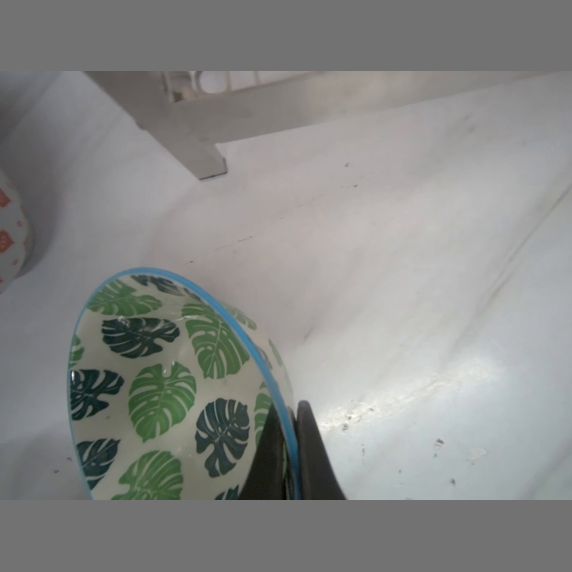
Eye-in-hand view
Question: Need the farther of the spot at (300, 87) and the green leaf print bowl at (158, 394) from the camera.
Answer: the green leaf print bowl at (158, 394)

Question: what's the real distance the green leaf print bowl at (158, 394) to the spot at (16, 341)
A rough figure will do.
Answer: 0.13 m

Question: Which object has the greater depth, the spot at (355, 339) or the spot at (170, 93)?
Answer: the spot at (355, 339)

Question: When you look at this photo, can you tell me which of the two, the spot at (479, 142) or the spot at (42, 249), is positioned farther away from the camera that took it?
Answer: the spot at (42, 249)

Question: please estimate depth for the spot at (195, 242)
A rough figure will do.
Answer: 0.16 m

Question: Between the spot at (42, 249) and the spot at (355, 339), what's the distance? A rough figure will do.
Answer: 0.22 m

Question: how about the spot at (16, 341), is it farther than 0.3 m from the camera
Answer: no

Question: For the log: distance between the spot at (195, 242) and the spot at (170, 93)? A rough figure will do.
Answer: 0.08 m

